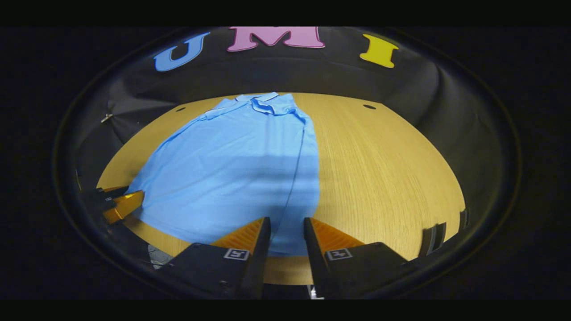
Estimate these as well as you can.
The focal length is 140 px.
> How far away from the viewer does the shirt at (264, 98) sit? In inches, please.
17.1in
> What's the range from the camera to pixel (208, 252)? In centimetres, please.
6.1cm
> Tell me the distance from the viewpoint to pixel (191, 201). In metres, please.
0.168m
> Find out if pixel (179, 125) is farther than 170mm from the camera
Yep
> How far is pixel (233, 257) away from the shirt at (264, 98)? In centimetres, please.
52.9cm
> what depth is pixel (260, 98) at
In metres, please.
0.436m
